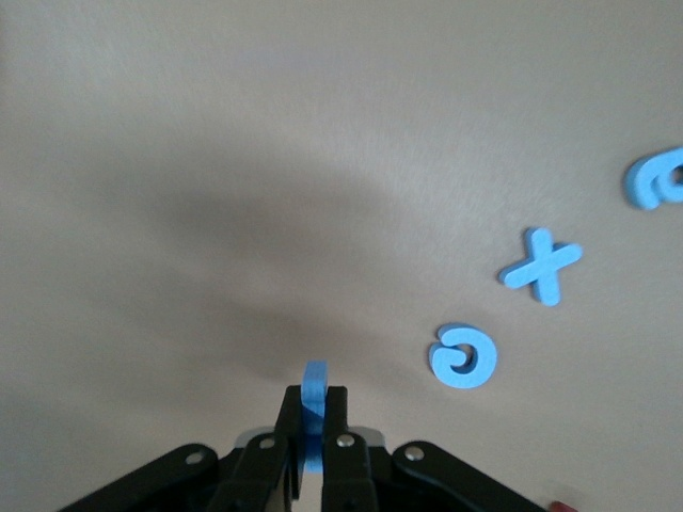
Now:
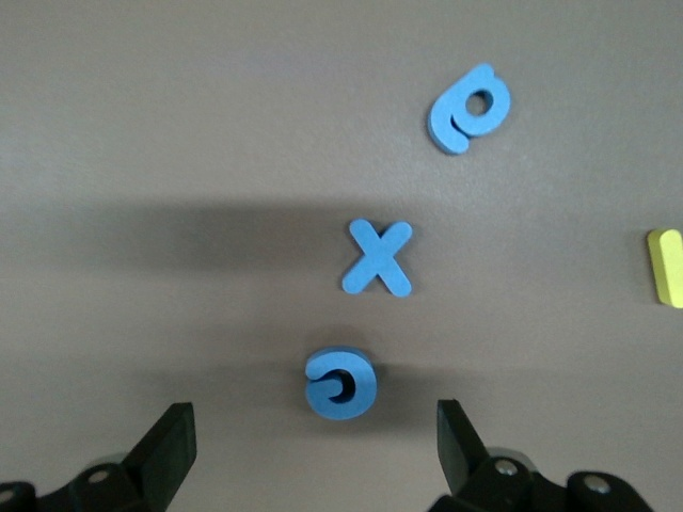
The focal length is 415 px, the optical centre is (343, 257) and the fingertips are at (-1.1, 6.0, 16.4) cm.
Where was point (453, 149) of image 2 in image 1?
[645, 204]
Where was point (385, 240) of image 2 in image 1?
[556, 255]
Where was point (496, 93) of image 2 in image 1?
out of view
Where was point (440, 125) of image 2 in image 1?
[642, 181]
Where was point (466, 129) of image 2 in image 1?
[664, 192]
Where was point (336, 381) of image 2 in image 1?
[463, 353]
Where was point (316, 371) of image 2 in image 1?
[450, 339]
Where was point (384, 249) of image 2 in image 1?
[552, 262]
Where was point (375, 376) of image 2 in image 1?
[496, 360]
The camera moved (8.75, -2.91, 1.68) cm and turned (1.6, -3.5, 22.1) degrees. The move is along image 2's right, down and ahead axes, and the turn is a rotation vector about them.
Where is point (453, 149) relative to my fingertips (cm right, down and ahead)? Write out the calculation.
Same point in image 1: (645, 204)
Lens distortion: small
Without the rotation = (645, 204) rotated by (-1.6, 3.5, -22.1) degrees = (640, 95)
Shift in x = 640 - 453 = 187 px
Pixels from centre = 640 - 343 = 297 px
Depth = (focal length * move right - pixels from centre * move ahead) / shift = (415 * 8.75 - 297 * 1.68) / 187 = (3631.25 - 498.96) / 187 = 3132.29 / 187 = 16.8 cm
Right of the camera = (x - centre x) * depth / focal length = (453 - 343) * 16.8 / 415 = 4.5 cm
Down from the camera = (y - centre y) * depth / focal length = (149 - 257) * 16.8 / 415 = -4.4 cm
Offset = (right, down, depth) - fingertips = (4.5, -4.4, 16.8) - (-1.1, 6.0, 16.4) = (5.6, -10.4, 0.4) cm
Would the fingertips close on that exact spot? no
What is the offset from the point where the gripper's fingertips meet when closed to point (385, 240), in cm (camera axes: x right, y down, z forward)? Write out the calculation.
Same point in image 1: (556, 255)
Lens distortion: small
Without the rotation = (556, 255) rotated by (-1.6, 3.5, -22.1) degrees = (573, 179)
Shift in x = 573 - 385 = 188 px
Pixels from centre = 573 - 343 = 230 px
Depth = (focal length * move right - pixels from centre * move ahead) / shift = (415 * 8.75 - 230 * 1.68) / 188 = (3631.25 - 386.4) / 188 = 3244.85 / 188 = 17.3 cm
Right of the camera = (x - centre x) * depth / focal length = (385 - 343) * 17.3 / 415 = 1.8 cm
Down from the camera = (y - centre y) * depth / focal length = (240 - 257) * 17.3 / 415 = -0.7 cm
Offset = (right, down, depth) - fingertips = (1.8, -0.7, 17.3) - (-1.1, 6.0, 16.4) = (2.9, -6.7, 0.9) cm
Would the fingertips close on that exact spot? no
